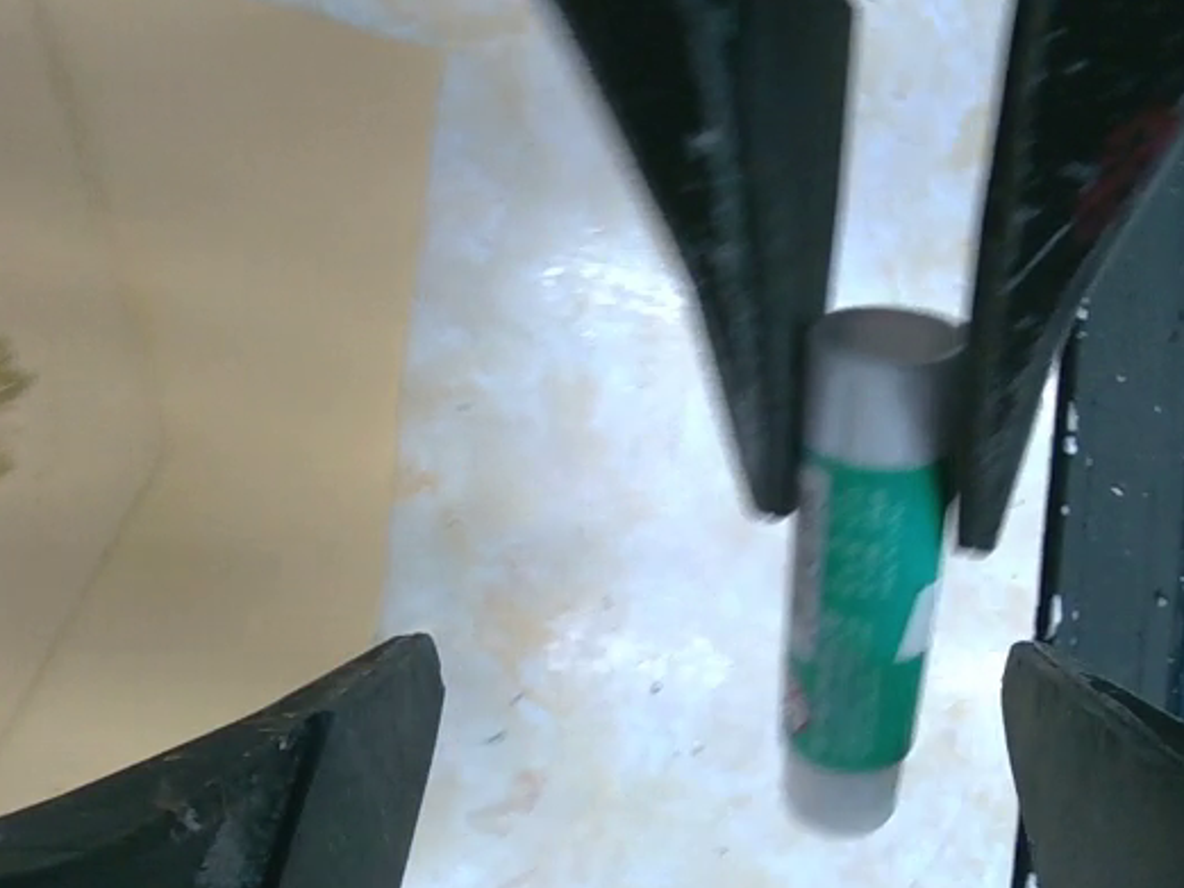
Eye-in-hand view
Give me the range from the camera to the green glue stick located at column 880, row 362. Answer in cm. 10 cm
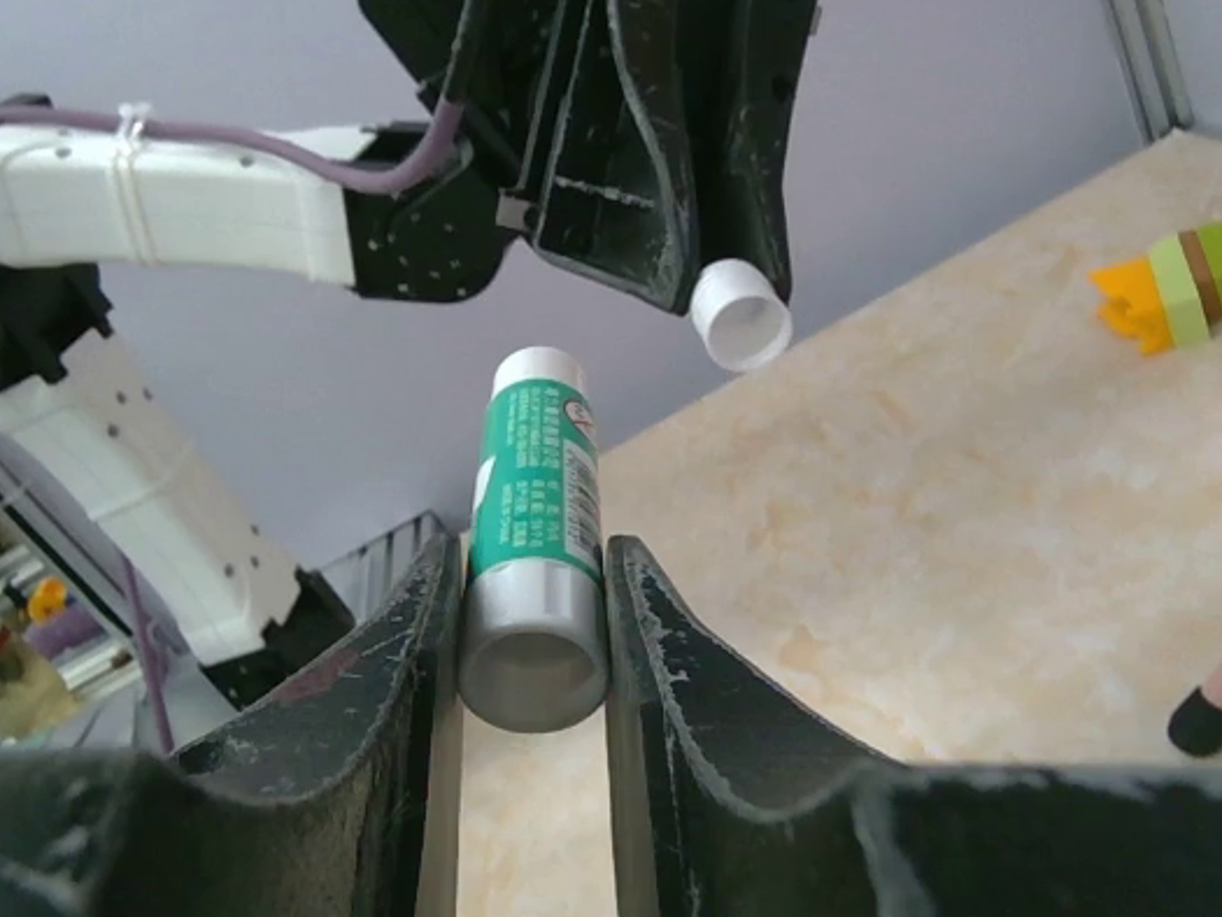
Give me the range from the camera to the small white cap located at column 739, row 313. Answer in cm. 23 cm
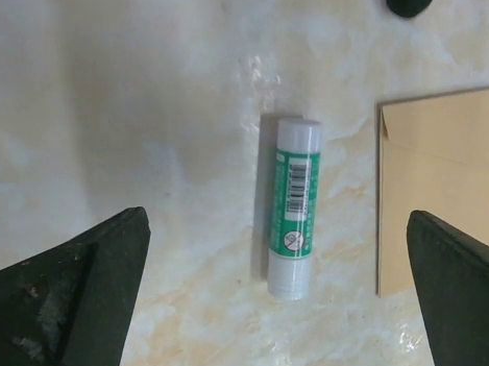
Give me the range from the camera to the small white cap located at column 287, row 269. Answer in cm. 21 cm
